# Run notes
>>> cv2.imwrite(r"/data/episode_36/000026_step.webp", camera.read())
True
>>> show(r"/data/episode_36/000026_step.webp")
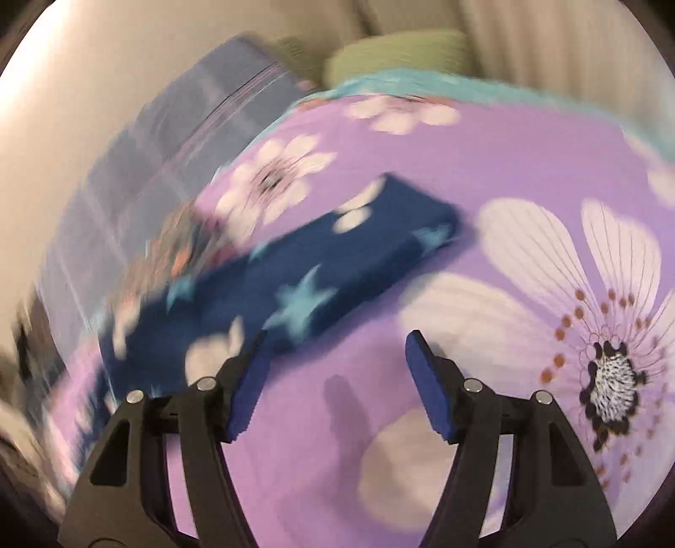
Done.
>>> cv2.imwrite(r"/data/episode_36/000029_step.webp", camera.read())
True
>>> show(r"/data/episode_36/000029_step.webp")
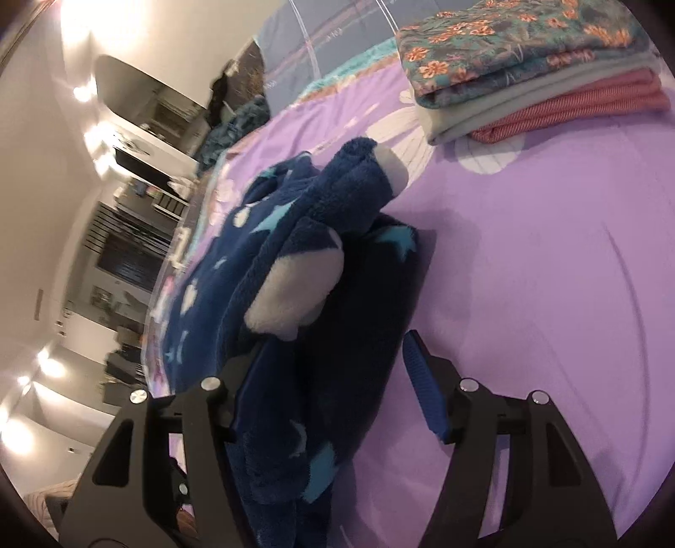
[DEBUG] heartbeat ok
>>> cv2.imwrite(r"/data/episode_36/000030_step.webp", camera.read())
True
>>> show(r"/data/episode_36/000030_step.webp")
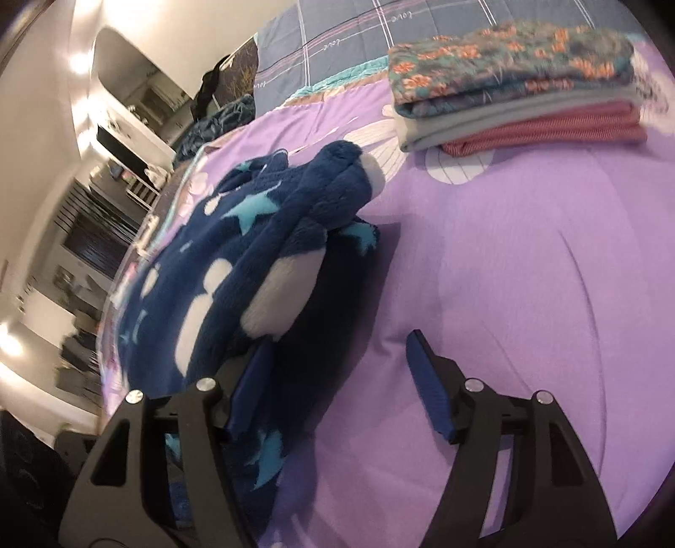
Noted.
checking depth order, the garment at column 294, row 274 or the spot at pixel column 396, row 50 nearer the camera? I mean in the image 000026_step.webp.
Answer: the garment at column 294, row 274
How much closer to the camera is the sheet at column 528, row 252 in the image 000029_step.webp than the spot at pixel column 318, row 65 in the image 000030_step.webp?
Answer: 22.1 inches
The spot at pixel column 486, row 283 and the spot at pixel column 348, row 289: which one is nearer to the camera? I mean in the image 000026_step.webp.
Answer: the spot at pixel column 486, row 283
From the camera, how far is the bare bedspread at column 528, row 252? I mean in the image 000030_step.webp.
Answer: about 3.7 inches
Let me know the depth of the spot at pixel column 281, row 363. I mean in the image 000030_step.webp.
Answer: about 4.5 inches
